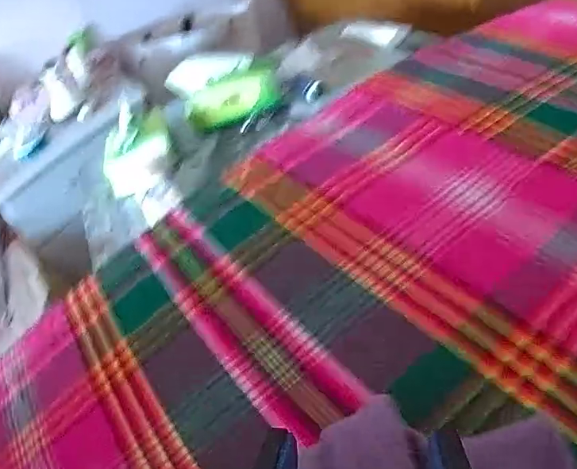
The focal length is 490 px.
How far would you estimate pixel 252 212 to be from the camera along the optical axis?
30.8 centimetres

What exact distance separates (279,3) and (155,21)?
1.404ft

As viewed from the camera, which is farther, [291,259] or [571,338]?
[291,259]

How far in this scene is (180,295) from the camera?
0.903ft

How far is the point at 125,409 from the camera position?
0.750 feet

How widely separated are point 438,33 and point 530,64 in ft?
2.600

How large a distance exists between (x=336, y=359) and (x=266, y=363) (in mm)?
34

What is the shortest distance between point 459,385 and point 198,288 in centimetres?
15.5

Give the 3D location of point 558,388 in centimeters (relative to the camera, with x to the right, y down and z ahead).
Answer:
(10.2, 5.7, 15.9)

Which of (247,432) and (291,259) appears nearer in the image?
(247,432)

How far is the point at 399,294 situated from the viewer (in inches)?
8.68

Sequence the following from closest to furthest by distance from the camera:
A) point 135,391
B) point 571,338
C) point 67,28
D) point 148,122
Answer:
1. point 571,338
2. point 135,391
3. point 148,122
4. point 67,28

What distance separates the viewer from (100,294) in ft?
1.006

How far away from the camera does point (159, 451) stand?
20.3 cm

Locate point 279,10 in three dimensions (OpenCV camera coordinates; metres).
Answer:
(-0.054, -0.775, 1.572)

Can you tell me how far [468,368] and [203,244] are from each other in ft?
0.589

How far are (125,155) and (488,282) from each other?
549mm

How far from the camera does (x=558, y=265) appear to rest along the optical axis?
0.656 ft

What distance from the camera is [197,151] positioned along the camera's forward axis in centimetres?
68.6

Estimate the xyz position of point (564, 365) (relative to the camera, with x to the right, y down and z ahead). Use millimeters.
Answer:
(108, 49, 165)

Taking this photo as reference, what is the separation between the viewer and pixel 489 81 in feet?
1.107

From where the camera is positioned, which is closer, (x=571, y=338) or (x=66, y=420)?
(x=571, y=338)

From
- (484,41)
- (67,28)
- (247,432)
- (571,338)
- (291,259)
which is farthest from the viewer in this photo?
(67,28)
